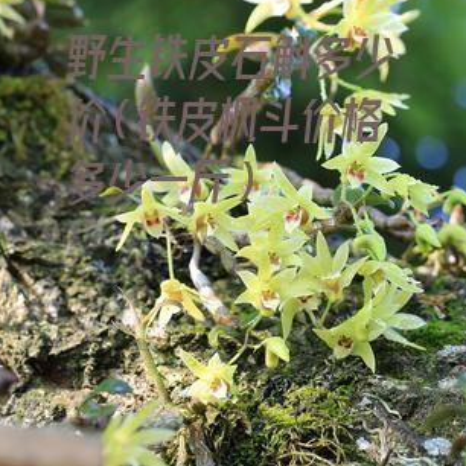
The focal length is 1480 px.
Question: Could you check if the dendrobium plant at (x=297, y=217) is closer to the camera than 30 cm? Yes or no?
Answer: No

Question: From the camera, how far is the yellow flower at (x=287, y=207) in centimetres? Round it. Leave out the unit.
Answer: 61

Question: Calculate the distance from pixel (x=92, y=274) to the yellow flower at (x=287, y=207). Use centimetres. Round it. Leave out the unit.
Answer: 12

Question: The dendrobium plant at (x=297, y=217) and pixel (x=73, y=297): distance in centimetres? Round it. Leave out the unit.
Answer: 12

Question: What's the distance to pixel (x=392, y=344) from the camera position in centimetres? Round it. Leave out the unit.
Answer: 64

